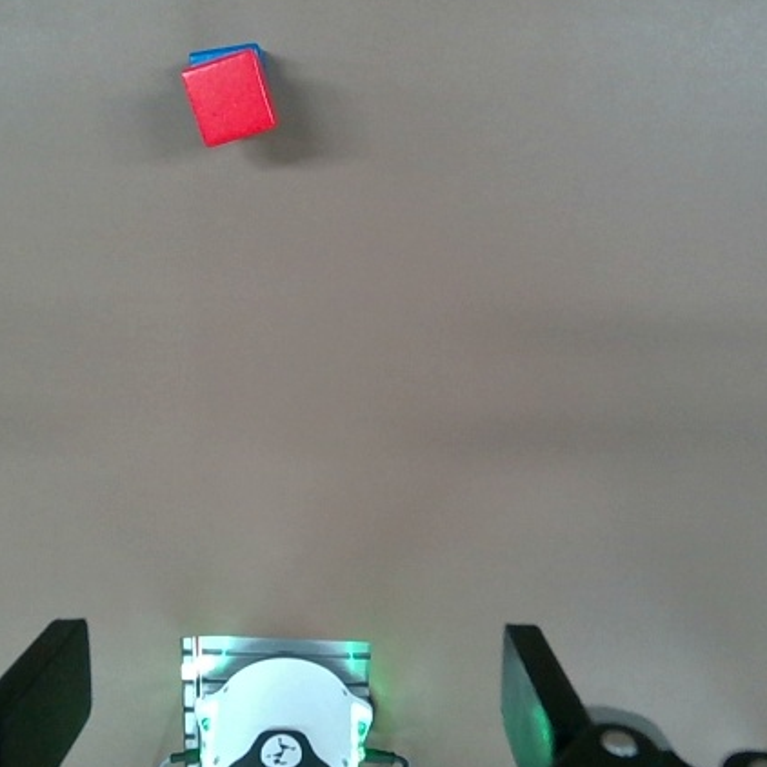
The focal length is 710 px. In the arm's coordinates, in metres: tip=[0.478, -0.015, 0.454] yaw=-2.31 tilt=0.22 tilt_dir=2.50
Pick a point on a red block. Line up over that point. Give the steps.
Red block: pixel (226, 88)
Where the gripper would land: (318, 280)
Error right in the picture ≈ -0.056 m
Error up in the picture ≈ 0.144 m
Picture right, in the arm's axes = (cos(yaw), sin(yaw)) = (cos(-2.31), sin(-2.31)) = (-0.674, -0.739)
Picture up, in the arm's axes = (-sin(yaw), cos(yaw)) = (0.739, -0.674)
Move = error right * picture right + error up * picture up = -0.056 * (-0.674, -0.739) + 0.144 * (0.739, -0.674) = (0.144, -0.056) m
Target = tip + move = (0.478, -0.015) + (0.144, -0.056) = (0.622, -0.071) m
Distance to move = sqrt(0.144^2 + (-0.056)^2) = 0.155 m
Lined up to begin with (within 0.02 m)? 0.155 >= 0.02, so no
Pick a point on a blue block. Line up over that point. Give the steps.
Blue block: pixel (197, 57)
Where the gripper would land: (318, 280)
Error right in the picture ≈ -0.080 m
Error up in the picture ≈ 0.168 m
Picture right, in the arm's axes = (cos(yaw), sin(yaw)) = (cos(-2.31), sin(-2.31)) = (-0.674, -0.739)
Picture up, in the arm's axes = (-sin(yaw), cos(yaw)) = (0.739, -0.674)
Move = error right * picture right + error up * picture up = -0.080 * (-0.674, -0.739) + 0.168 * (0.739, -0.674) = (0.178, -0.054) m
Target = tip + move = (0.478, -0.015) + (0.178, -0.054) = (0.656, -0.069) m
Distance to move = sqrt(0.178^2 + (-0.054)^2) = 0.186 m
Lined up to begin with (within 0.02 m)? 0.186 >= 0.02, so no
